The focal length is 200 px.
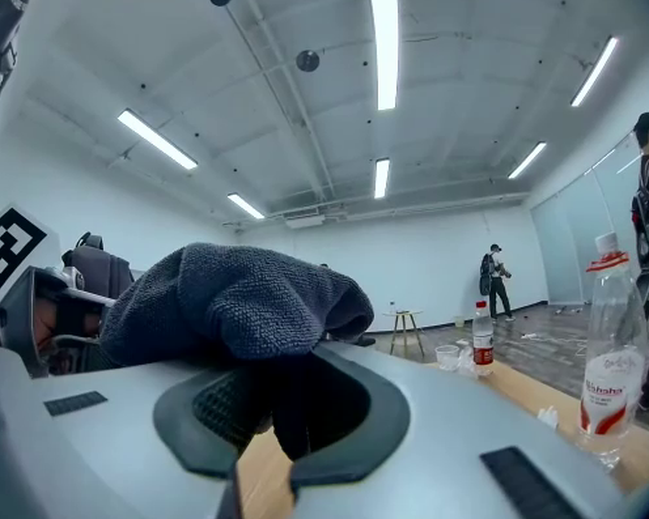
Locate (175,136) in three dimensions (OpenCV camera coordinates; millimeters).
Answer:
(-2213, -1882, 2140)

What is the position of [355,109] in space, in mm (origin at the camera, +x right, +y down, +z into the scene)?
(561, -2288, 2592)

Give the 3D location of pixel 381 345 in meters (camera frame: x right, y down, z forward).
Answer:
(1.057, 1.562, 3.516)

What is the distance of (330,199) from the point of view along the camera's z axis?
188.88 inches

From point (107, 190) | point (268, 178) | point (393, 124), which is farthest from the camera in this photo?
point (268, 178)

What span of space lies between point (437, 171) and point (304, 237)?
12.479 ft

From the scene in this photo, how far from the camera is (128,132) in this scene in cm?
160.9

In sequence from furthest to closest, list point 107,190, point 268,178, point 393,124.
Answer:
point 268,178
point 393,124
point 107,190

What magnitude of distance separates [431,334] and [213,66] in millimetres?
5649

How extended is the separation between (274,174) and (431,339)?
4468 millimetres

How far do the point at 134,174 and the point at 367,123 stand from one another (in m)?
4.204

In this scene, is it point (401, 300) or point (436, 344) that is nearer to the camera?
point (436, 344)

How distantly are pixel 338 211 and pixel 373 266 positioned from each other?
1.531 metres

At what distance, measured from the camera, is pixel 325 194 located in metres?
4.705

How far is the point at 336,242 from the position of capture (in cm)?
498.9

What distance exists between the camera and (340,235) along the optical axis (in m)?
5.010

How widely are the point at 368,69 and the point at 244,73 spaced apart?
1.599 meters

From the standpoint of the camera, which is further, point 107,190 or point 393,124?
point 393,124

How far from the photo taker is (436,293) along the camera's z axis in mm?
4340

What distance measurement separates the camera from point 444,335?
3.666 m

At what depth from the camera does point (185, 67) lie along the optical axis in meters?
1.257

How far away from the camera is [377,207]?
4.648m
